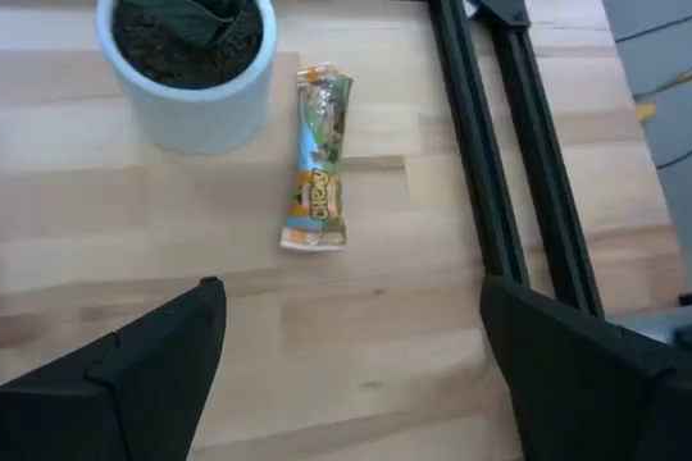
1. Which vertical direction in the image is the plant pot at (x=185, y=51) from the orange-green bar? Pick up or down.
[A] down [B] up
[B]
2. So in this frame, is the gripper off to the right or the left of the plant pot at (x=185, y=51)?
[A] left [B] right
[B]
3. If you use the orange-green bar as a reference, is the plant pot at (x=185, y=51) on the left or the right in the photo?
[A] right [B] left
[B]
